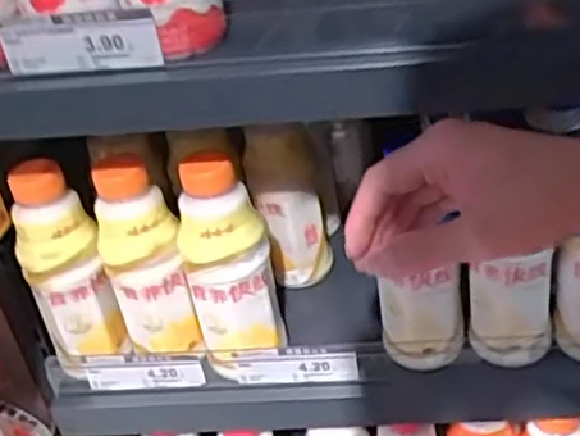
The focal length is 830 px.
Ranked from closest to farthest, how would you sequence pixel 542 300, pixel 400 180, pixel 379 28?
pixel 400 180, pixel 379 28, pixel 542 300

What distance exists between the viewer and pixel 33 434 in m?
0.81

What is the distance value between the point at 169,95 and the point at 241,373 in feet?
0.88

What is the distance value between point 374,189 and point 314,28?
0.14 meters

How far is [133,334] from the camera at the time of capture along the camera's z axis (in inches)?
27.41

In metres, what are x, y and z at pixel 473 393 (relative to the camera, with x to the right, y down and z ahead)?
(0.149, 0.142, 0.667)

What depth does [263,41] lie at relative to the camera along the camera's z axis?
1.673 feet

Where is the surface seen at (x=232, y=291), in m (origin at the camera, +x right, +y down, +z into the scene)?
(-0.045, 0.058, 0.647)

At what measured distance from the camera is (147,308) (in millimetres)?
664

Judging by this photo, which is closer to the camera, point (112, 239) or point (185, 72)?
point (185, 72)

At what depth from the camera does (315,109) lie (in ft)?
1.68

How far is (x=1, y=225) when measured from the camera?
0.67 m

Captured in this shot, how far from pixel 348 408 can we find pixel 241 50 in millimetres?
321

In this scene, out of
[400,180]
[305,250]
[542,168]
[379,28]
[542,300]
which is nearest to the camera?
[542,168]

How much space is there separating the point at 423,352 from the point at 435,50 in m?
0.27

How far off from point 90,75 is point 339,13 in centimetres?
16.2

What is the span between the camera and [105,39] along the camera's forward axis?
51.0 centimetres

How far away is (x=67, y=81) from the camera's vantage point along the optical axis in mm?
526

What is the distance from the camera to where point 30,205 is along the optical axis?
641mm

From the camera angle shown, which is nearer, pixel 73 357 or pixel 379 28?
pixel 379 28

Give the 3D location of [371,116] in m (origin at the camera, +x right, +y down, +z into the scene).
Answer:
(0.051, -0.063, 0.513)

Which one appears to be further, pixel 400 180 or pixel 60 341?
pixel 60 341

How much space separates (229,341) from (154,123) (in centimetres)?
21.8
